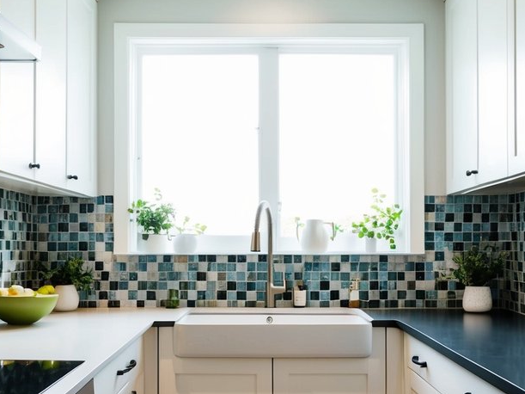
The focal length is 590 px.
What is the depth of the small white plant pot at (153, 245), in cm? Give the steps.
Edge pixels: (138, 244), (171, 244)
Actual size ≈ 16.0 cm
Apparent size = 171 − 138 = 33 px
Depth = focal length × actual size / apparent size = 590 × 16.0 / 33 = 286.1 cm
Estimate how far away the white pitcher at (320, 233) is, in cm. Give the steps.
Edge pixels: (297, 229), (338, 229)
Actual size ≈ 20.1 cm
Apparent size = 338 − 297 = 41 px
Depth = focal length × actual size / apparent size = 590 × 20.1 / 41 = 289.2 cm
